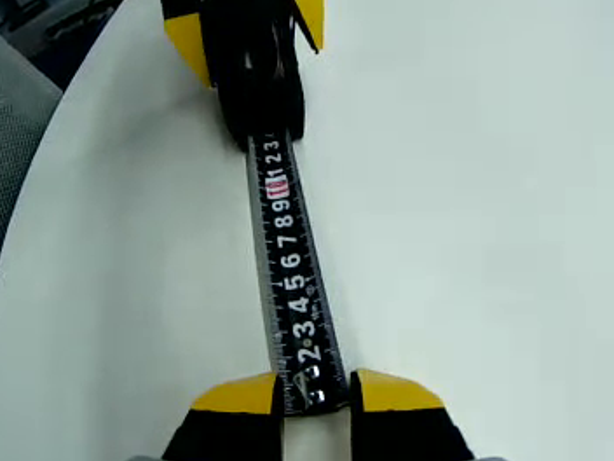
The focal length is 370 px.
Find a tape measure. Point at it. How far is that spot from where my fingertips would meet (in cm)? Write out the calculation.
Where the fingertips would meet: at (331, 370), depth ~ 12.5 cm
Tape measure: at (307, 364), depth ~ 12.4 cm
Ahead = object depth - fingertip depth = 12.4 - 12.5 = -0.1 cm
Right of the fingertips ~ -0.9 cm
Down from the fingertips ~ -0.3 cm
Total distance = sqrt(ahead**2 + right**2 + down**2) = sqrt((-0.1)**2 + (-0.9)**2 + (-0.3)**2) = 1.0 cm
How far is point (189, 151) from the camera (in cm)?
21.4
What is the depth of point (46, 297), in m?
0.16
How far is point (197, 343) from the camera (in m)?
0.14
